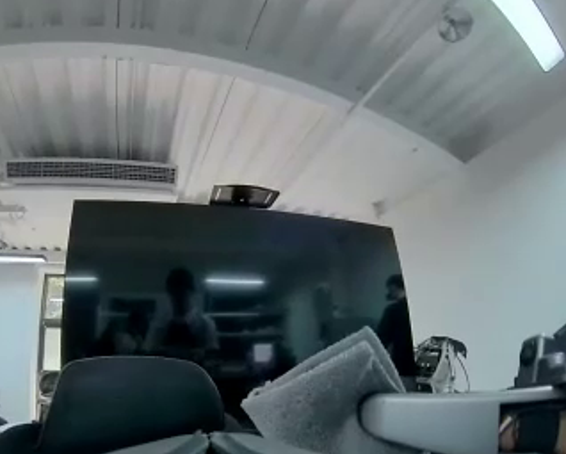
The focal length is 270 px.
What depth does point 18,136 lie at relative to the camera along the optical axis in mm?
1521

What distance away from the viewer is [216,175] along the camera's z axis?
2.646 m

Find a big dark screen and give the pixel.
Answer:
(214,292)

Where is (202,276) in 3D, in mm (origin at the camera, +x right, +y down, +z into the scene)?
(-230, 138, 739)

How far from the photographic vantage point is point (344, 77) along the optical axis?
1883 mm

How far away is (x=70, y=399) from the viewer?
0.270m

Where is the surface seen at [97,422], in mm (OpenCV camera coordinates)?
(-292, 307, 285)

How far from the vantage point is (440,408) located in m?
0.111

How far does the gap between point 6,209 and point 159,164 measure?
166.0 cm

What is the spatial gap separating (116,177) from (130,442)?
2.042 meters

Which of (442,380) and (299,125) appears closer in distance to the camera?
(442,380)

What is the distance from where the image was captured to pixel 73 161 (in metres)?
1.692

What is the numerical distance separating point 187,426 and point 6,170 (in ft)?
7.648

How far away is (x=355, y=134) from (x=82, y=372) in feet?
8.271

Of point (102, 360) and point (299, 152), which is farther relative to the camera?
point (299, 152)

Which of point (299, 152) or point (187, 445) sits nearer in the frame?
point (187, 445)

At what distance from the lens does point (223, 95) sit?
187.7cm

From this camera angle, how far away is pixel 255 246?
86.5 centimetres
